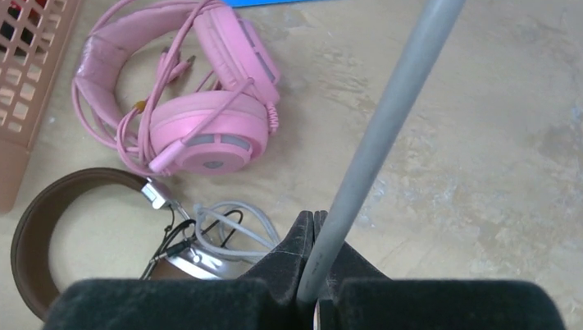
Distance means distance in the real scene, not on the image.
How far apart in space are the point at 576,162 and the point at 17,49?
0.600 m

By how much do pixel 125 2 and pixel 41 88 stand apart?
0.126m

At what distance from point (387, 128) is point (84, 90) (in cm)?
36.4

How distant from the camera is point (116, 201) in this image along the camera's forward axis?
379mm

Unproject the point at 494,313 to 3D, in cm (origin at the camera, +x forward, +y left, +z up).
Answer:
(3.0, -1.8, -1.3)

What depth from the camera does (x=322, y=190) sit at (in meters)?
0.376

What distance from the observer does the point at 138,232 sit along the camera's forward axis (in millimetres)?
371

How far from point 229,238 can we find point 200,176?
0.238 feet

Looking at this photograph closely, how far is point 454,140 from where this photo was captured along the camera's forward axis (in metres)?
0.384

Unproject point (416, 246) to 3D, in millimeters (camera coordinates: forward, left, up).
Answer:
(361, -132, -85)

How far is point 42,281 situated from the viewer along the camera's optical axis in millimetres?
348

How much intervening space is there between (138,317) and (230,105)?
27.1 cm

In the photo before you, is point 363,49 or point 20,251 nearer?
point 20,251

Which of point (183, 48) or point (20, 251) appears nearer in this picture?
point (20, 251)

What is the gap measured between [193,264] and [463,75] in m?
0.351

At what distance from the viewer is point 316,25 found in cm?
41.6

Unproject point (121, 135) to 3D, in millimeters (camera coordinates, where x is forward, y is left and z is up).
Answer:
(329, 151, 26)

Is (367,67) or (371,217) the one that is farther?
(367,67)

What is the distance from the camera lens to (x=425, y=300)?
0.032 m

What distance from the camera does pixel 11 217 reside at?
1.241 feet

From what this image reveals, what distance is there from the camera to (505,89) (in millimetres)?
395
